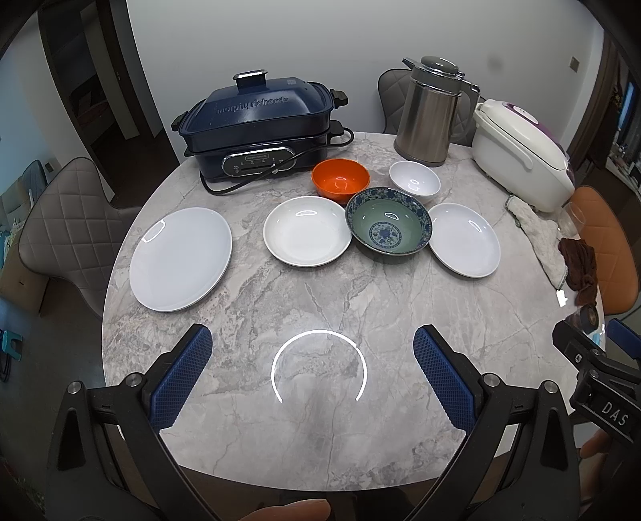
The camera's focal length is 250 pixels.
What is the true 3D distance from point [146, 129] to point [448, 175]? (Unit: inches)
My estimate is 114.2 in.

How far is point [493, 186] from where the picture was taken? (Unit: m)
Roughly 0.589 m.

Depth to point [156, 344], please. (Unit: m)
Estimated at 0.398 m.

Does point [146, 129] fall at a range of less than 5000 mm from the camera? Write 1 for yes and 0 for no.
1

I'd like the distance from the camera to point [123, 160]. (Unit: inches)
83.2 in.

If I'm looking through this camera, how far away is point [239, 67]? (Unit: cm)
81.1 cm, roughly.

